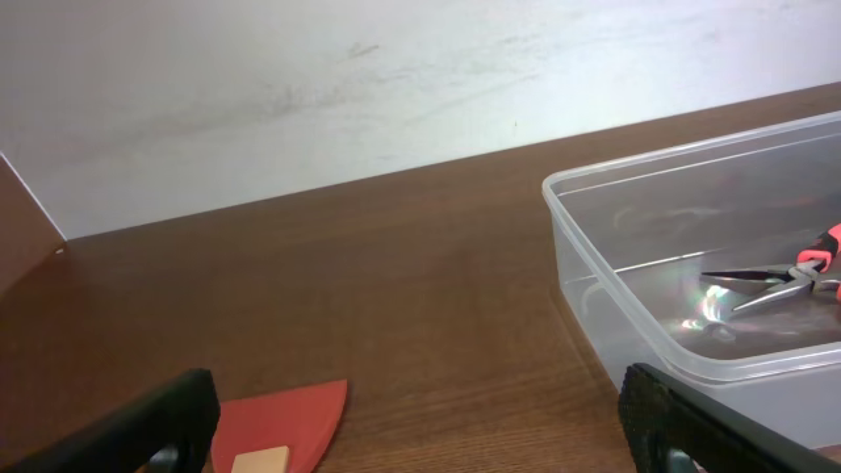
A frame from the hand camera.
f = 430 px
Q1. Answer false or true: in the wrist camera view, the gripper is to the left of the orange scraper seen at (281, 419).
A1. false

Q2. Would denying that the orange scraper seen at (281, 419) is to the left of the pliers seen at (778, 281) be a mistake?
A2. yes

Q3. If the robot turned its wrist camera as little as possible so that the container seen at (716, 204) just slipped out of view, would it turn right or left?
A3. left

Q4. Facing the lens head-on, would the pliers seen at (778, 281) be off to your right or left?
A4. left

